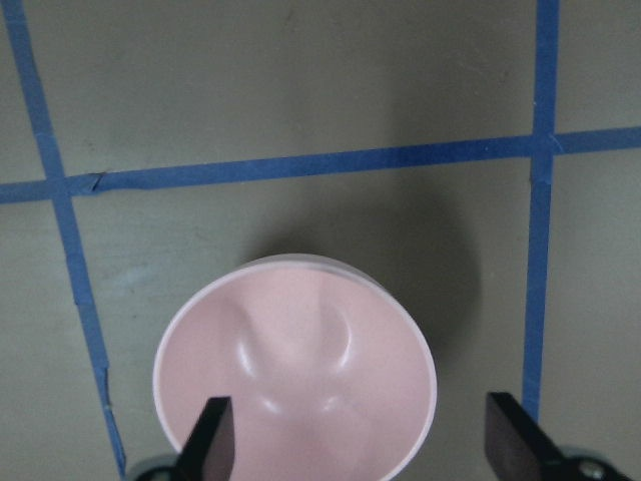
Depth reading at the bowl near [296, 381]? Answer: 25 cm
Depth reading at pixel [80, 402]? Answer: 26 cm
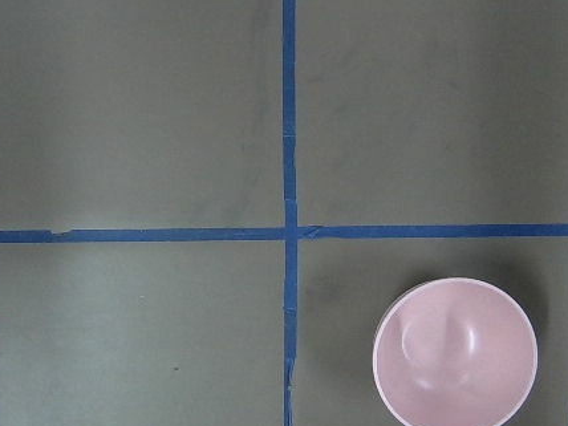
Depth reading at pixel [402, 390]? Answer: 48 cm
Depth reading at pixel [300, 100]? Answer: 48 cm
